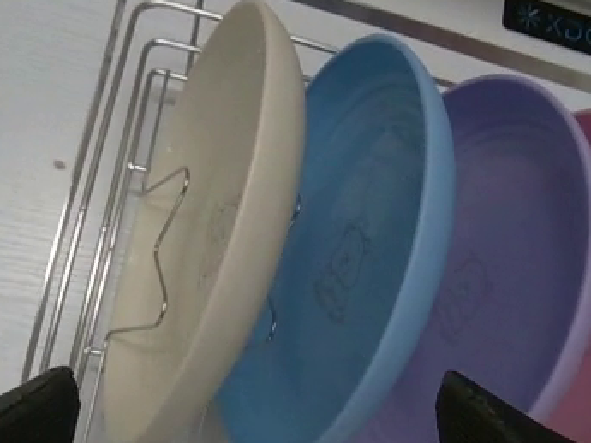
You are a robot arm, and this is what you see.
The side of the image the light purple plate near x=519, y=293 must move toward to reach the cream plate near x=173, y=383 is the left.
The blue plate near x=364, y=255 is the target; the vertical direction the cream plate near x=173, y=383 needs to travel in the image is up.
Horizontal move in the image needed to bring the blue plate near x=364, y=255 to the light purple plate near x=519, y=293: right.
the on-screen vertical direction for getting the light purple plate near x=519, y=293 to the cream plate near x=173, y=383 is down
